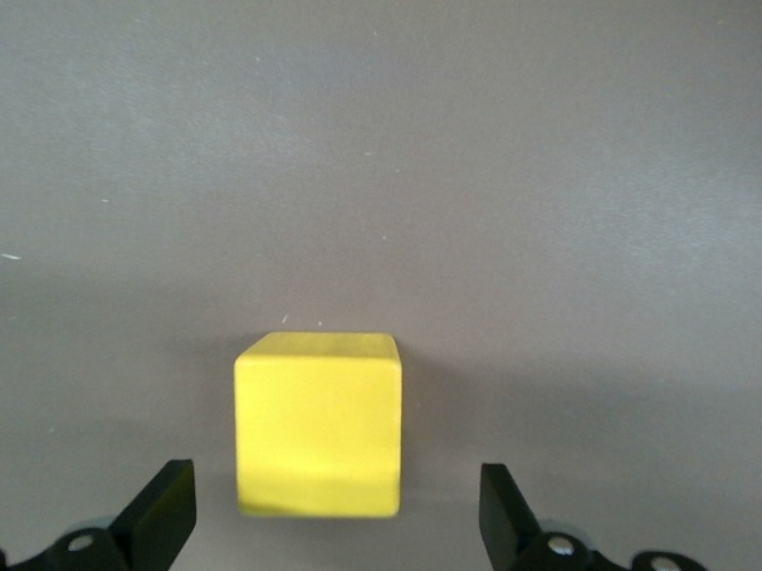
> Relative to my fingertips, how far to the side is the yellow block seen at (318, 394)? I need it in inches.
Around 0.2 inches left.
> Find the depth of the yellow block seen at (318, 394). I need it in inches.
I'd estimate 5.7 inches.
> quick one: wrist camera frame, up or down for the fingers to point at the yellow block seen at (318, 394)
Move the hand up.
